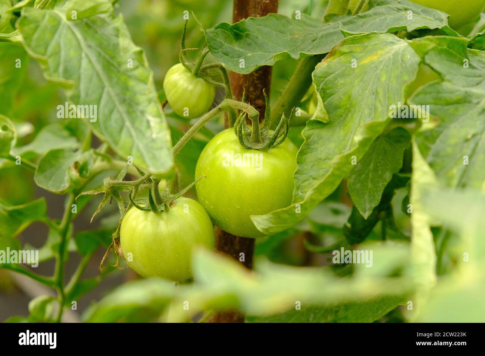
max dimension of the green calyx near x=205, y=70:
4.8 cm
the large serrated leaf near x=346, y=117 or the green calyx near x=205, y=70 farther away:
the green calyx
the large green tomato near x=244, y=181 width (real):
6.1 cm
